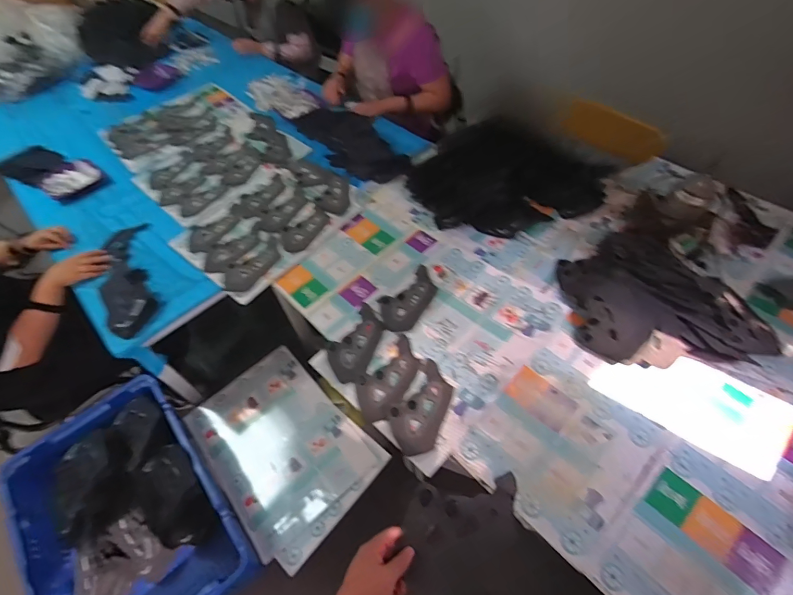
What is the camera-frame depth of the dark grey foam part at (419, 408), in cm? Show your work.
Edges: (446, 381), (399, 447)
True size parallel to the image plane ≈ 18.1 cm
Size in the image = √((446 − 399)² + (447 − 381)²) = 81 px
Focal length ≈ 410 px
Depth = focal length × true size / size in the image = 410 × 18.1 / 81 = 91.6 cm
